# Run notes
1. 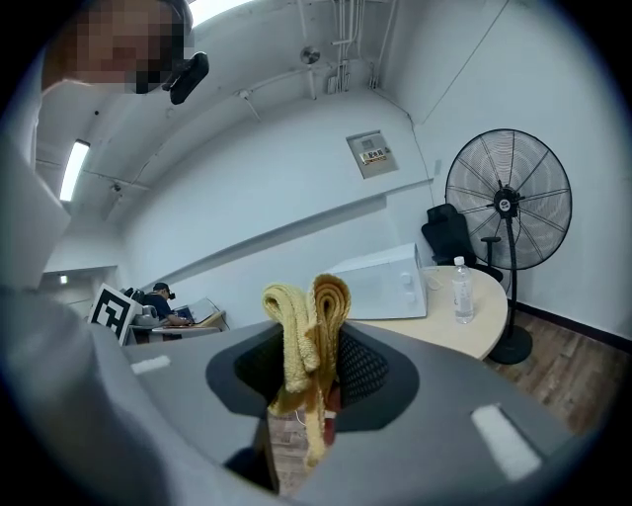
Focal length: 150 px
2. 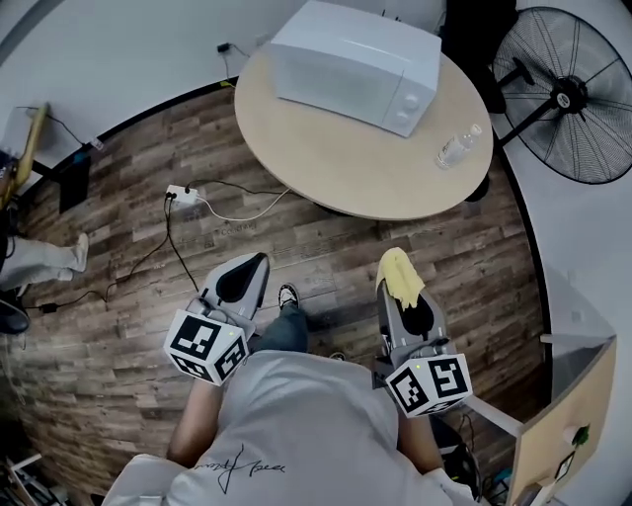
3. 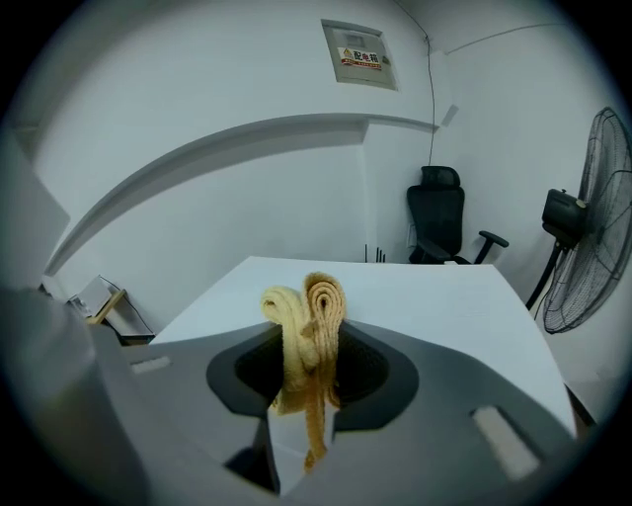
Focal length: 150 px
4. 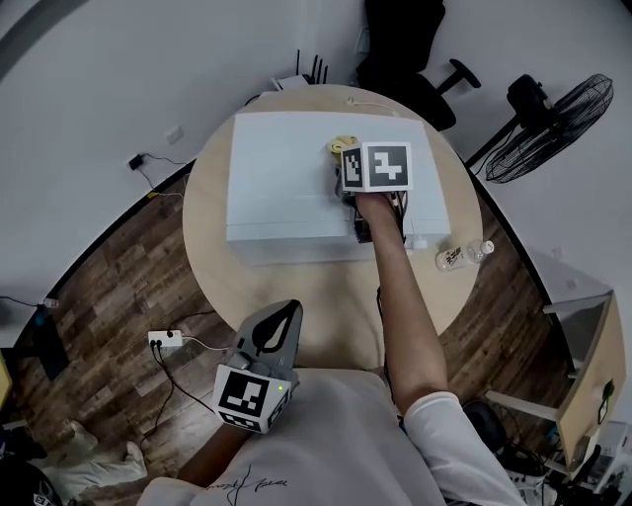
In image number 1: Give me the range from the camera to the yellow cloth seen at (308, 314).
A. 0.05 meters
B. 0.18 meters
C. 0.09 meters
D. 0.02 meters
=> C.
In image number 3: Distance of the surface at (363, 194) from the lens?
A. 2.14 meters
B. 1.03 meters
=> B.
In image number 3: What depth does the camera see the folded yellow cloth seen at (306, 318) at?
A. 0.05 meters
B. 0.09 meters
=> B.
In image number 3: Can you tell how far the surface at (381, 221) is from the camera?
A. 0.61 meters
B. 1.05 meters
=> B.
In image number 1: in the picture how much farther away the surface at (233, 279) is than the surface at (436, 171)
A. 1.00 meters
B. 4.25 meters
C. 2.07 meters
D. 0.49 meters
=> D.
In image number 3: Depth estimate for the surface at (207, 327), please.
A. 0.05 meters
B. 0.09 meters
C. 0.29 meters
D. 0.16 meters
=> D.
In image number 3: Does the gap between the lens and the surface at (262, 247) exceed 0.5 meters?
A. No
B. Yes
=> B.
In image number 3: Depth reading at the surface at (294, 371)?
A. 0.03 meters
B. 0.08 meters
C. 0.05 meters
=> B.
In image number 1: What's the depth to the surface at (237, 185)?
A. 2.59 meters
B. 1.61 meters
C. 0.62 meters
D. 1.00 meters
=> B.
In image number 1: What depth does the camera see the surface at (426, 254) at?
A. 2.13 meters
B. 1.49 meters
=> B.
